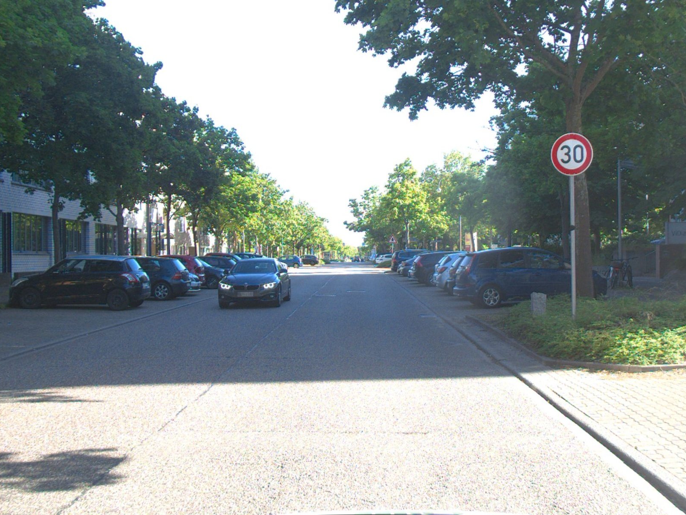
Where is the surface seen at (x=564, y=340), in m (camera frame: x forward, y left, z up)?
(9.53, -3.08, -1.11)

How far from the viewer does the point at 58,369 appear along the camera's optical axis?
31.7ft

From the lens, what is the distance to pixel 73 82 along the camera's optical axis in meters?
24.8

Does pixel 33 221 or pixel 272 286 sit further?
pixel 33 221

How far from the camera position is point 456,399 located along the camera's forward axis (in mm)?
7364

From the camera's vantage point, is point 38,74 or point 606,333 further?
point 38,74

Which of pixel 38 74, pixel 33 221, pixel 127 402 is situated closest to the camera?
pixel 127 402

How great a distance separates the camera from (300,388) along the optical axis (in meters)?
8.03

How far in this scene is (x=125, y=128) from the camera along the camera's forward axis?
24.0m

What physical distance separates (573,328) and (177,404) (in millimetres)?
5600

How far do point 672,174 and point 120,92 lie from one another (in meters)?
18.7

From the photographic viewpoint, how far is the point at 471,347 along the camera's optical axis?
11470mm

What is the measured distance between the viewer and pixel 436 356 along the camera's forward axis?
34.3 feet

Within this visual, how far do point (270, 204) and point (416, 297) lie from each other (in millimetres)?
53510

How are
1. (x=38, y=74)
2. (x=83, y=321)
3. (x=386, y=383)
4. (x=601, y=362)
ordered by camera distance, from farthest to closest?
(x=83, y=321) > (x=38, y=74) > (x=601, y=362) > (x=386, y=383)

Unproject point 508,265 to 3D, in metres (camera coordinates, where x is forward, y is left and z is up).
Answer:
(19.02, -4.59, -0.22)

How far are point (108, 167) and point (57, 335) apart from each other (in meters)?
11.6

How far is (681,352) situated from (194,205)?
45.4 m

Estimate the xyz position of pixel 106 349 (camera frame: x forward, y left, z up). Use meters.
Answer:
(11.66, 3.92, -1.46)

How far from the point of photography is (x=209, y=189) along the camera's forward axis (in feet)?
155

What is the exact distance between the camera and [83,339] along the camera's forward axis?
13.1m

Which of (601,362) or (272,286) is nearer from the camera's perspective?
(601,362)

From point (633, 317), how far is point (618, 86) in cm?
611
